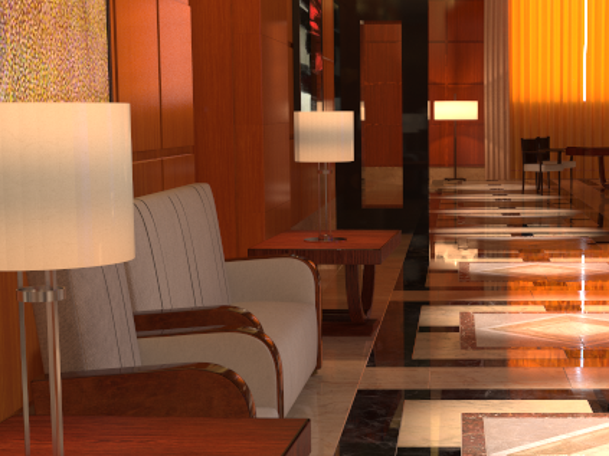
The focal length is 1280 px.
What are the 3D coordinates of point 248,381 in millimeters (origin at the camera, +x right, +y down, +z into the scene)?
(-170, 473, 3935)

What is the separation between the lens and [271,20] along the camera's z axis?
9101 mm

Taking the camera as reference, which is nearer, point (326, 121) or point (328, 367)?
point (328, 367)

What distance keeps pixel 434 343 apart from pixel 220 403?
378cm

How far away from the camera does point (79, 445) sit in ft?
9.30

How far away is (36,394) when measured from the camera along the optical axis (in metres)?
3.36

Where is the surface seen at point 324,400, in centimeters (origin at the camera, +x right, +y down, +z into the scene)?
(9, 76, 562)

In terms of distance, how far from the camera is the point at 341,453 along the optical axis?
472cm

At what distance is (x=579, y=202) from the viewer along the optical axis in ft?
59.3

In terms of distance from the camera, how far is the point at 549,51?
2441cm

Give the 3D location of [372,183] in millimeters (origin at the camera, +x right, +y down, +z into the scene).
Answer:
(1262, -826, 23718)

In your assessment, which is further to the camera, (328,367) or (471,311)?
(471,311)

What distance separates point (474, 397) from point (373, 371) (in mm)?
755

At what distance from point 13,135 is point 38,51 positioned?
2296mm

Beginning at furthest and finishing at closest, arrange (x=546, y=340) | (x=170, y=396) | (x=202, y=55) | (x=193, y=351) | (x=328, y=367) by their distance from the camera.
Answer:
(x=202, y=55)
(x=546, y=340)
(x=328, y=367)
(x=193, y=351)
(x=170, y=396)

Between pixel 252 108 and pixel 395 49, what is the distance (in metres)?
16.5

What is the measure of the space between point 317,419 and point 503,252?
21.4 ft

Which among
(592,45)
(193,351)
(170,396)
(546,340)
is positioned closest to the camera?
(170,396)

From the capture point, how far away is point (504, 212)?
53.6 feet

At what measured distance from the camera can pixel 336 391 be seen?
228 inches

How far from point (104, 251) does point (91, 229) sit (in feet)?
0.15

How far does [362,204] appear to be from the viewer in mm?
13523

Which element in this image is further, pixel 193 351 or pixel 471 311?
pixel 471 311
